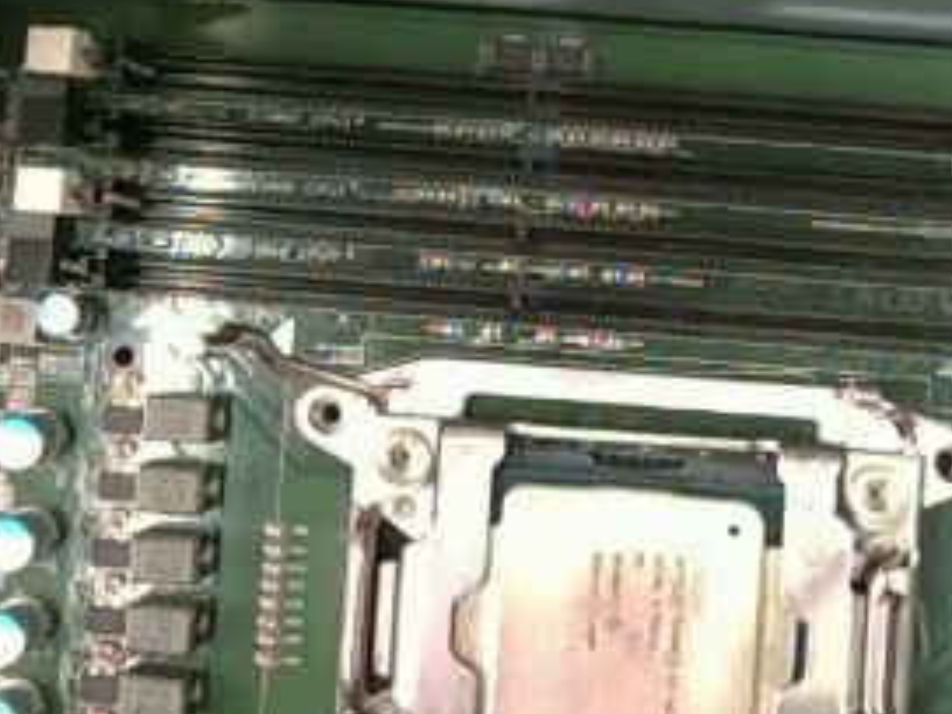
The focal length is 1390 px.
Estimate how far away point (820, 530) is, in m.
0.200
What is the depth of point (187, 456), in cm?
20.9
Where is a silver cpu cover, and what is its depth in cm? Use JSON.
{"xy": [687, 600], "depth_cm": 20.0}
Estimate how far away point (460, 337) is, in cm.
21.0
